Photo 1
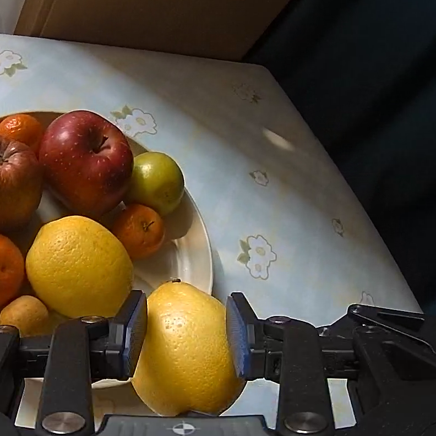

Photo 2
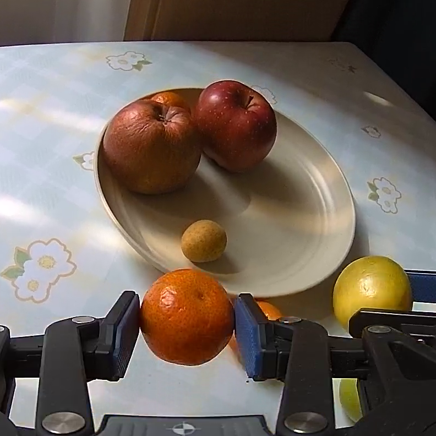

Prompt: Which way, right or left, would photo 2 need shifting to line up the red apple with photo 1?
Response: left

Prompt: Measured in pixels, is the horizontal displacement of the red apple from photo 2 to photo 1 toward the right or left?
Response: left

